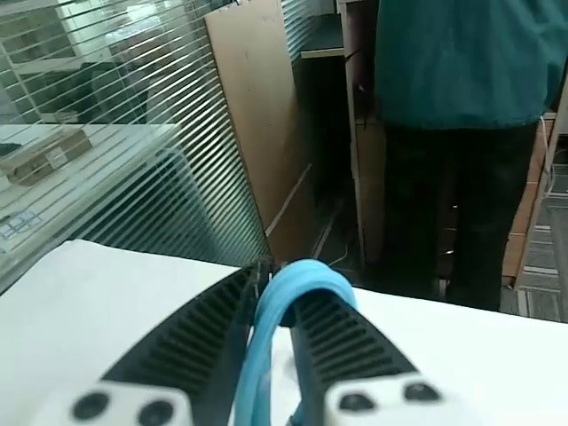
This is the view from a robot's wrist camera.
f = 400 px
Say which is nearer to the lens: the spot at pixel x=524, y=126 or the spot at pixel x=450, y=207.
the spot at pixel x=524, y=126

Checking: how far is the spot at pixel x=412, y=167 from my camera right now in centimetres?
approx. 108.6 cm

distance from camera to the spot at pixel x=524, y=365 in centimetres?
approx. 42.3 cm

Tell me how far into the scene the spot at pixel x=139, y=202 sits, measured from the camera. (in centimetres)
approx. 92.5 cm

what is distance of the spot at pixel x=449, y=341 to the camera
(in centimetres)
approx. 46.1 cm

distance from camera to the spot at pixel x=70, y=19 in centimetres?
approx. 72.5 cm

Give the 3D distance separating the spot at pixel x=524, y=365 and the spot at pixel x=70, y=19. (in centimetres)
approx. 88.1 cm

